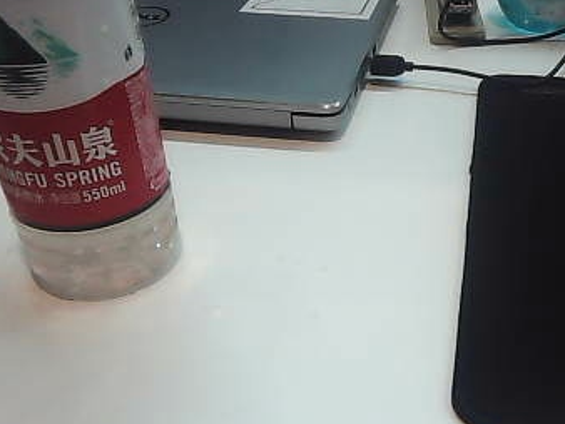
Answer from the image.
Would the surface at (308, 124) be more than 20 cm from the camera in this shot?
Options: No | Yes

Yes

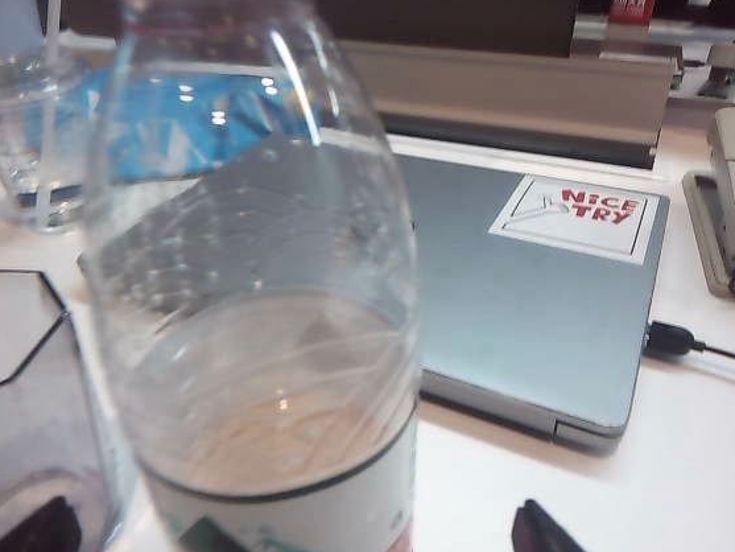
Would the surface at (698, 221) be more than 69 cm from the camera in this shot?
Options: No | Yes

No

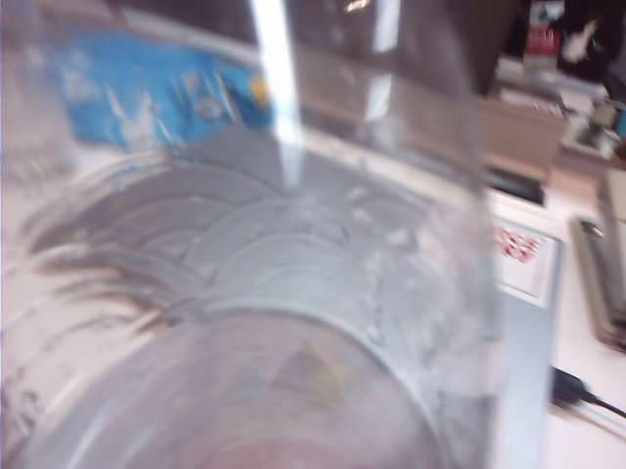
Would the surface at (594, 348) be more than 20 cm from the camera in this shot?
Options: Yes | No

Yes

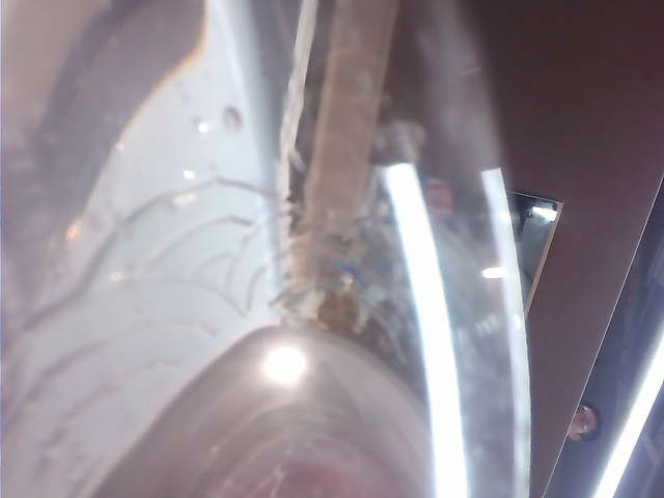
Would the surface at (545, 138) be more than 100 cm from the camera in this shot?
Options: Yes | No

No

